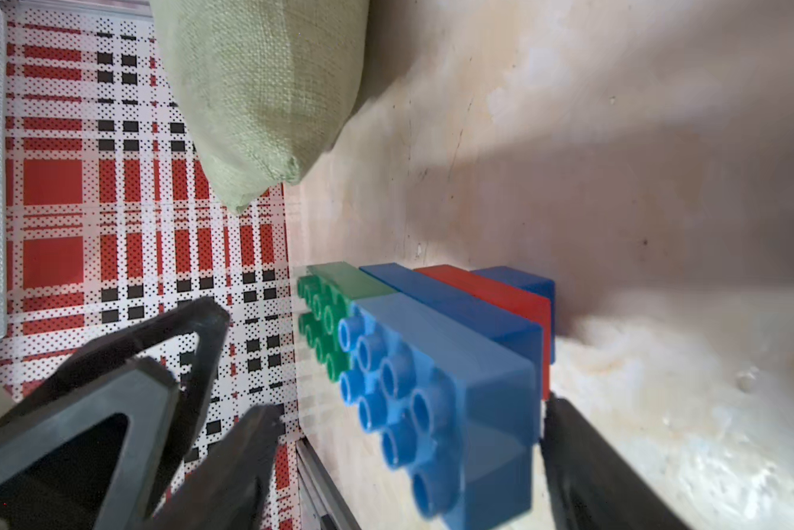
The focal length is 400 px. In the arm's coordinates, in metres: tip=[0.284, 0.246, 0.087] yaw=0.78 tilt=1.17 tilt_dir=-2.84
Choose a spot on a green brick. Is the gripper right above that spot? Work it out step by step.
Green brick: pixel (335, 283)
Spot straight below the gripper: (405, 435)
Offset right in the picture ≈ -0.057 m
Offset up in the picture ≈ 0.023 m
Picture right, in the arm's axes = (cos(yaw), sin(yaw)) = (cos(0.78), sin(0.78)) = (0.711, 0.703)
Picture up, in the arm's axes = (-sin(yaw), cos(yaw)) = (-0.703, 0.711)
Move = offset right × picture right + offset up × picture up = -0.057 × (0.711, 0.703) + 0.023 × (-0.703, 0.711) = (-0.057, -0.024) m
Goal = tip + move = (0.284, 0.246) + (-0.057, -0.024) = (0.227, 0.222) m
Length of the move = √((-0.057)² + (-0.024)²) = 0.062 m
Lined up (within 0.02 m)? 0.062 ≥ 0.02, so no
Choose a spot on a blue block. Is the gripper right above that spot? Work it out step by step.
Blue block: pixel (437, 387)
Spot straight below the gripper: (405, 435)
Offset right in the picture ≈ 0.013 m
Offset up in the picture ≈ 0.016 m
Picture right, in the arm's axes = (cos(yaw), sin(yaw)) = (cos(0.78), sin(0.78)) = (0.711, 0.703)
Picture up, in the arm's axes = (-sin(yaw), cos(yaw)) = (-0.703, 0.711)
Move = offset right × picture right + offset up × picture up = 0.013 × (0.711, 0.703) + 0.016 × (-0.703, 0.711) = (-0.002, 0.021) m
Goal = tip + move = (0.284, 0.246) + (-0.002, 0.021) = (0.282, 0.267) m
Length of the move = √((-0.002)² + 0.021²) = 0.021 m
Lined up (within 0.02 m)? 0.021 ≥ 0.02, so no
